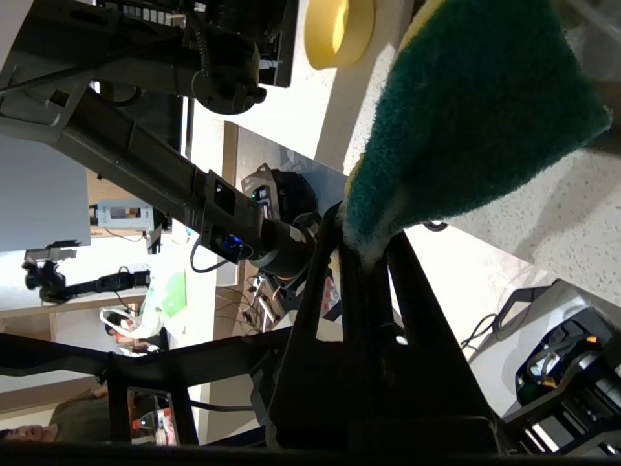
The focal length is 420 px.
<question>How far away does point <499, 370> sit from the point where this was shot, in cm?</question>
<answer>About 107.3 cm</answer>
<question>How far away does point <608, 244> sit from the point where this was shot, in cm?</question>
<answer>About 29.5 cm</answer>
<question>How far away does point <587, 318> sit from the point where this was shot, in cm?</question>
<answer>About 86.6 cm</answer>
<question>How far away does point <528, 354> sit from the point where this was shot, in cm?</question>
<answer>About 100.2 cm</answer>
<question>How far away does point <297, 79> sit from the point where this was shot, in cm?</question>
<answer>About 71.2 cm</answer>
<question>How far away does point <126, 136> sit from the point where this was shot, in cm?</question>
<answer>About 44.7 cm</answer>
